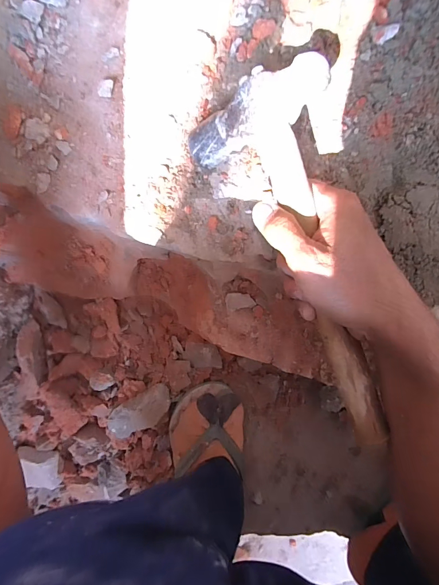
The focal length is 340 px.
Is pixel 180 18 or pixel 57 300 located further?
pixel 57 300

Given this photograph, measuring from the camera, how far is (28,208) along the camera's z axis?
1.288 feet

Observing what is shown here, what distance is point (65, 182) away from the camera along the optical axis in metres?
0.340

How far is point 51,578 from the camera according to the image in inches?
5.78

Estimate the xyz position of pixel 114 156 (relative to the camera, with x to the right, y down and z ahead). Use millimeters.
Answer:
(-102, -132, 329)

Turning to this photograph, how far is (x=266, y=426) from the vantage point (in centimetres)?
51.1

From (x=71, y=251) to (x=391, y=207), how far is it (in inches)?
14.39

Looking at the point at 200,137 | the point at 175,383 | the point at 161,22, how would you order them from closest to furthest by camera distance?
the point at 200,137, the point at 161,22, the point at 175,383

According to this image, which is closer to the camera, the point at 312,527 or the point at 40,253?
the point at 40,253

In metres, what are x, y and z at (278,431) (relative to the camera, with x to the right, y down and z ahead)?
(0.089, 0.211, 0.511)

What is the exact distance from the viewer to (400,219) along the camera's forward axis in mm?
295

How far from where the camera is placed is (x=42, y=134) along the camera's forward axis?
328mm

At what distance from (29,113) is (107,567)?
1.233ft

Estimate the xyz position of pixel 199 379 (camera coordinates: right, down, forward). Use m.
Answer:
(-0.030, 0.128, 0.500)

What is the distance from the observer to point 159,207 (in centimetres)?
32.6

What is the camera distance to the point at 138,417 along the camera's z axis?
0.465 metres

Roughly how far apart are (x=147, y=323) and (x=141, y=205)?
22.1 centimetres

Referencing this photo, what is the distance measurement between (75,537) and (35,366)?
0.370 m

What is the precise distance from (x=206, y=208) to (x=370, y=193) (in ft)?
0.488

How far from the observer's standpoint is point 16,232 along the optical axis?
405 mm

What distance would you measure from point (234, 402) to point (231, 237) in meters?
0.276

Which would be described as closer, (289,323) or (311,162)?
(311,162)

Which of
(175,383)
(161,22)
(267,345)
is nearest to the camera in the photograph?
(161,22)
